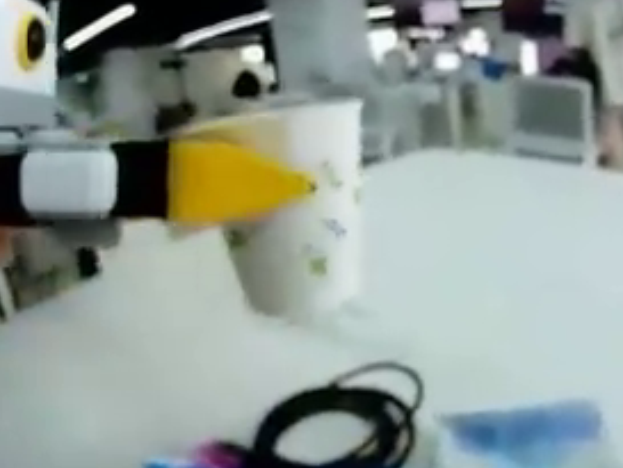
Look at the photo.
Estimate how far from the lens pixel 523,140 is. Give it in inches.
90.2 inches
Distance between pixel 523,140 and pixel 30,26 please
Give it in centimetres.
247.1 centimetres
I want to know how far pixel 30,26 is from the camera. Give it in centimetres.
16.9 centimetres
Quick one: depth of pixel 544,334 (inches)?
14.7 inches
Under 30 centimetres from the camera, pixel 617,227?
no
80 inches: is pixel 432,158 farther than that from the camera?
no
